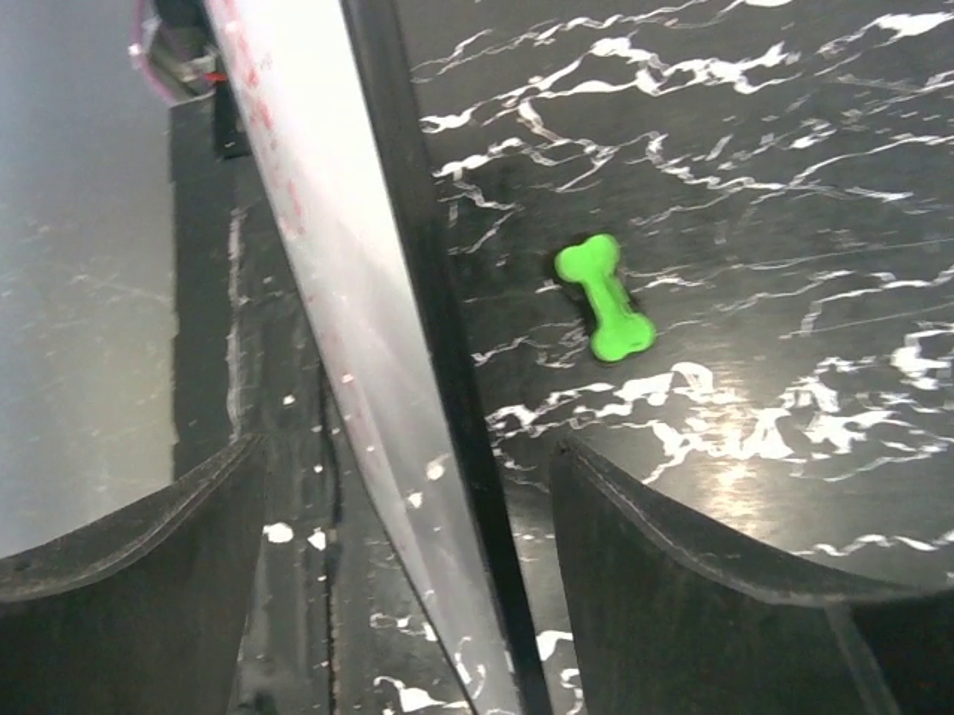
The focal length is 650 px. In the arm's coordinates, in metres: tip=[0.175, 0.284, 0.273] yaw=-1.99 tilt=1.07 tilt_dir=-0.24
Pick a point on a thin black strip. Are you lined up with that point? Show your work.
Thin black strip: pixel (374, 30)
Where the gripper would land if it went straight down: (530, 462)
Offset right in the image ≈ 0.027 m, ignoring height (the point only appears left of the landing spot because of the viewpoint)
Offset up in the image ≈ 0.043 m
Image right, in the arm's axes = (cos(yaw), sin(yaw)) = (cos(-1.99), sin(-1.99)) = (-0.407, -0.913)
Image up, in the arm's axes = (-sin(yaw), cos(yaw)) = (0.913, -0.407)
Move = offset right × image right + offset up × image up = 0.027 × (-0.407, -0.913) + 0.043 × (0.913, -0.407) = (0.028, -0.042) m
Goal = tip + move = (0.175, 0.284) + (0.028, -0.042) = (0.203, 0.242) m
Length of the move = √(0.028² + (-0.042)²) = 0.050 m
Lined up (within 0.02 m)? 0.050 ≥ 0.02, so no
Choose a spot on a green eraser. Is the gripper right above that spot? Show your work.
Green eraser: pixel (623, 334)
Where the gripper would land if it went straight down: (530, 462)
Offset right in the image ≈ 0.058 m
Offset up in the image ≈ 0.069 m
Image right, in the arm's axes = (cos(yaw), sin(yaw)) = (cos(-1.99), sin(-1.99)) = (-0.407, -0.913)
Image up, in the arm's axes = (-sin(yaw), cos(yaw)) = (0.913, -0.407)
Move = offset right × image right + offset up × image up = 0.058 × (-0.407, -0.913) + 0.069 × (0.913, -0.407) = (0.039, -0.081) m
Goal = tip + move = (0.175, 0.284) + (0.039, -0.081) = (0.214, 0.203) m
Length of the move = √(0.039² + (-0.081)²) = 0.090 m
Lined up (within 0.02 m)? 0.090 ≥ 0.02, so no
